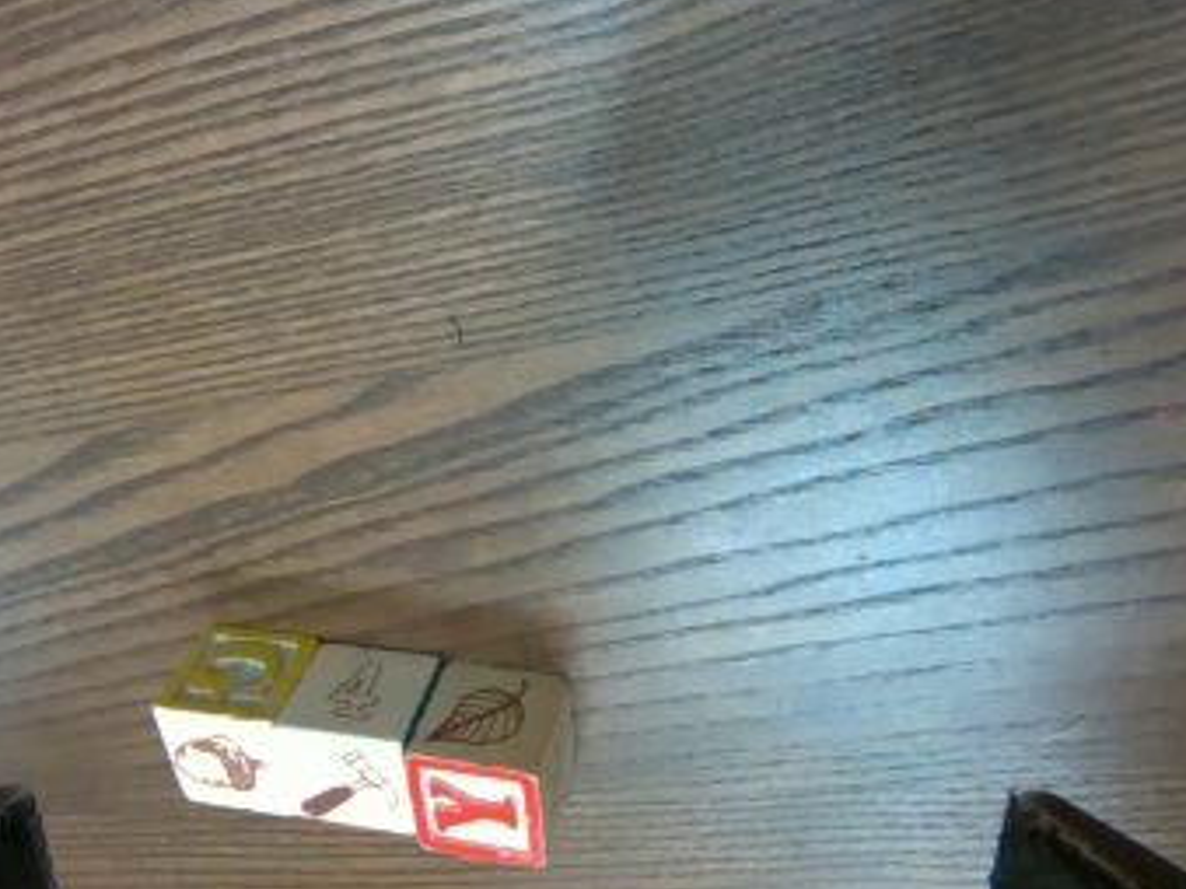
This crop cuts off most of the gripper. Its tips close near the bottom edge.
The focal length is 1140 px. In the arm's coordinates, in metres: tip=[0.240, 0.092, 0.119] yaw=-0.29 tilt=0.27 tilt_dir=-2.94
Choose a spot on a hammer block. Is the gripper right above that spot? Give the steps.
Hammer block: pixel (365, 684)
Going straight down, the gripper lands at: (690, 264)
Error right in the picture ≈ -0.065 m
Error up in the picture ≈ -0.105 m
Picture right, in the arm's axes = (cos(yaw), sin(yaw)) = (cos(-0.29), sin(-0.29)) = (0.958, -0.286)
Picture up, in the arm's axes = (-sin(yaw), cos(yaw)) = (0.286, 0.958)
Move = error right * picture right + error up * picture up = -0.065 * (0.958, -0.286) + (-0.105) * (0.286, 0.958) = (-0.092, -0.082) m
Target = tip + move = (0.240, 0.092) + (-0.092, -0.082) = (0.148, 0.010) m
Distance to move = sqrt((-0.092)^2 + (-0.082)^2) = 0.123 m
Lined up (within 0.02 m)? 0.123 >= 0.02, so no
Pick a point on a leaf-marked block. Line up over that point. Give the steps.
Leaf-marked block: pixel (491, 750)
Going straight down, the gripper lands at: (690, 264)
Error right in the picture ≈ -0.031 m
Error up in the picture ≈ -0.104 m
Picture right, in the arm's axes = (cos(yaw), sin(yaw)) = (cos(-0.29), sin(-0.29)) = (0.958, -0.286)
Picture up, in the arm's axes = (-sin(yaw), cos(yaw)) = (0.286, 0.958)
Move = error right * picture right + error up * picture up = -0.031 * (0.958, -0.286) + (-0.104) * (0.286, 0.958) = (-0.059, -0.091) m
Target = tip + move = (0.240, 0.092) + (-0.059, -0.091) = (0.181, 0.001) m
Distance to move = sqrt((-0.059)^2 + (-0.091)^2) = 0.108 m
Lined up already (within 0.02 m)? 0.108 >= 0.02, so no
